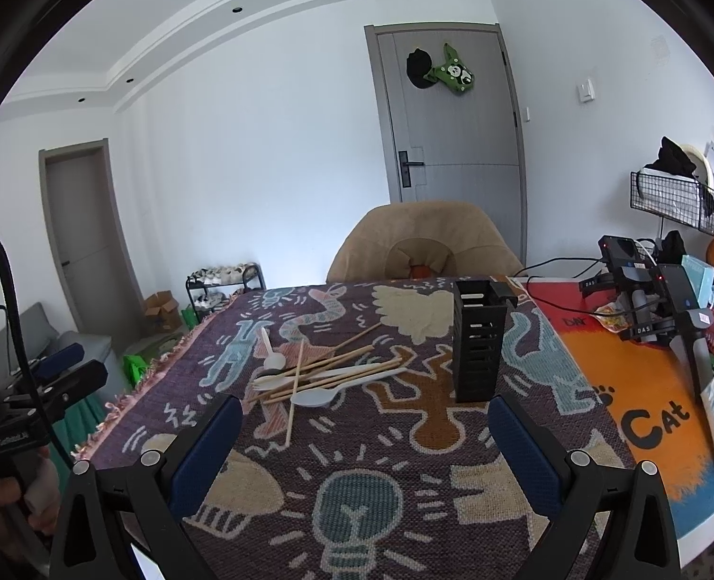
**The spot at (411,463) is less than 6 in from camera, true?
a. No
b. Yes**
a.

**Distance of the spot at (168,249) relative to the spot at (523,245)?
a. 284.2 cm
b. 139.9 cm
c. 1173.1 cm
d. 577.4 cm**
a.

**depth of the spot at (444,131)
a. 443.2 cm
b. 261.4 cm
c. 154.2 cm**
c.

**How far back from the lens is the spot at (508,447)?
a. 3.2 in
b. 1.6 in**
a.

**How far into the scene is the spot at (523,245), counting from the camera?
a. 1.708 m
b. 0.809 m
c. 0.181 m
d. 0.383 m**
a.

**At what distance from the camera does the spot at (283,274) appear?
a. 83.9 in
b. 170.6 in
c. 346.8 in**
a.

